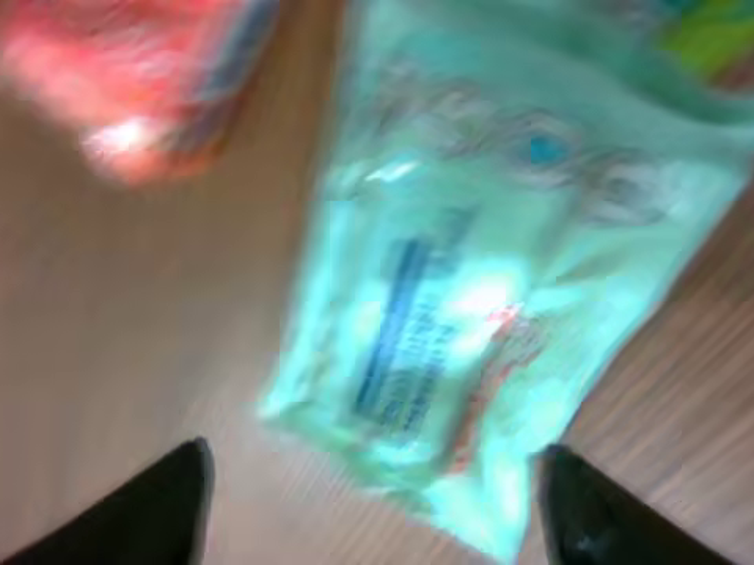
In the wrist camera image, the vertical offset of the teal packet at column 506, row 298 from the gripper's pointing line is 22 mm up.
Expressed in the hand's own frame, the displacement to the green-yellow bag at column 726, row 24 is 69 mm to the right, 76 mm up and 40 mm forward.
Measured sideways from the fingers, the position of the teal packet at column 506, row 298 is 28 mm to the right.
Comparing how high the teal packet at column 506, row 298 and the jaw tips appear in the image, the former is higher.
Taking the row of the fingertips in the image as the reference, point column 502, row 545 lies below it.
